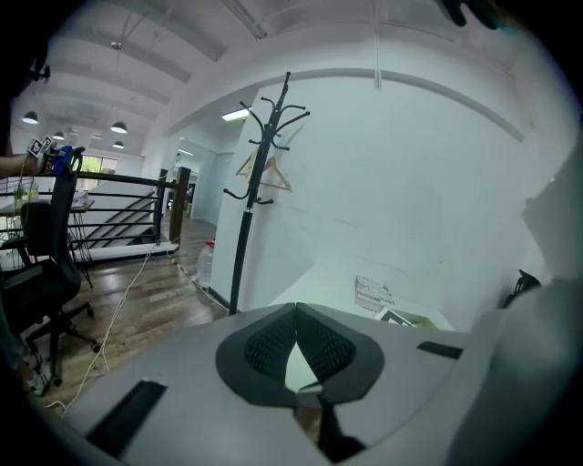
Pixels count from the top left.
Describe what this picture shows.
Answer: A wide-angle gripper view of a bright, white-walled office with a black coat stand by the wall, an office chair and a railing on the left, and the dark gripper fingers in front.
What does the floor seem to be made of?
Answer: Wooden planks
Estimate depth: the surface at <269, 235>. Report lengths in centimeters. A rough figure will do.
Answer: 92
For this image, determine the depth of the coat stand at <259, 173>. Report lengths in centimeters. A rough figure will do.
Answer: 67
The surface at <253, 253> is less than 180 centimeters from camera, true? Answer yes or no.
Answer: yes
